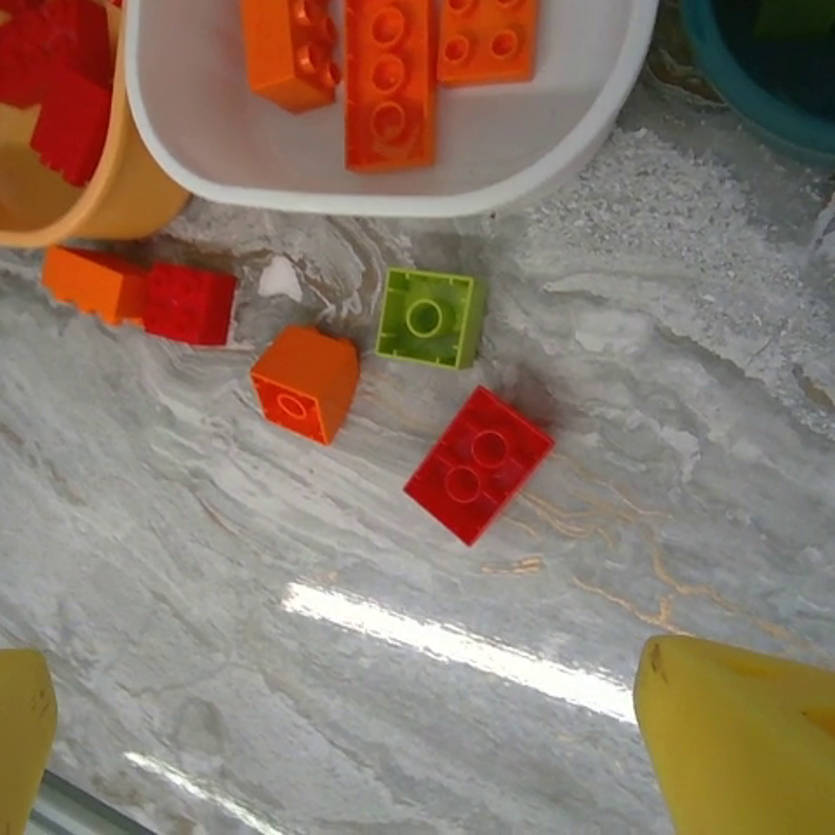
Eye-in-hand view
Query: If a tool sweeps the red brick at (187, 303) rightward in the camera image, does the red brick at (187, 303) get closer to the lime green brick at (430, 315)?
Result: Yes.
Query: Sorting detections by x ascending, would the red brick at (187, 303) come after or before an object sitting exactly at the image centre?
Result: Before.
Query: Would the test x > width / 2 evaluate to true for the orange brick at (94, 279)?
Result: No.
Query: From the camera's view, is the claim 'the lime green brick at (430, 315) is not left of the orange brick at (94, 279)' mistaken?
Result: No.
